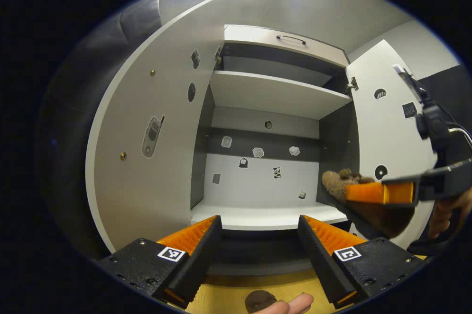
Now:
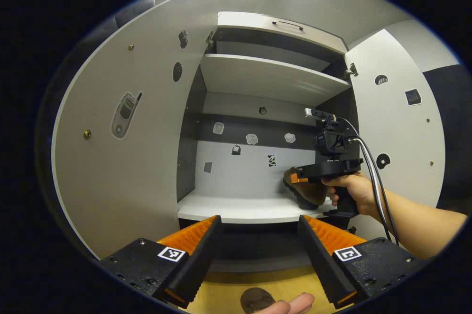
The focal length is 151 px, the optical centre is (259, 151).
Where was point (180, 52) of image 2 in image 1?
[193, 72]
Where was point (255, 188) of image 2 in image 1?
[261, 198]
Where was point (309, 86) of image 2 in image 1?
[311, 101]
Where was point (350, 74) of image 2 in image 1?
[351, 88]
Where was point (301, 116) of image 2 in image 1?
[305, 129]
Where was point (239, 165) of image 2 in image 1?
[246, 176]
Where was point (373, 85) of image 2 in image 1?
[372, 99]
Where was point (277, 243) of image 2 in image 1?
[282, 250]
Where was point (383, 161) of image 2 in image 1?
[380, 172]
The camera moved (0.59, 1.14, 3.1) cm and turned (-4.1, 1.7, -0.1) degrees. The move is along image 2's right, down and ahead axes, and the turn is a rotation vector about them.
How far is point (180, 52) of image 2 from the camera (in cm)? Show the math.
In image 1: (193, 72)
Lens distortion: too large to triangulate
Depth ≈ 16.9 cm
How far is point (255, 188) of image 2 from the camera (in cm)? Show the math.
In image 1: (261, 198)
Lens distortion: too large to triangulate
Depth ≈ 56.4 cm
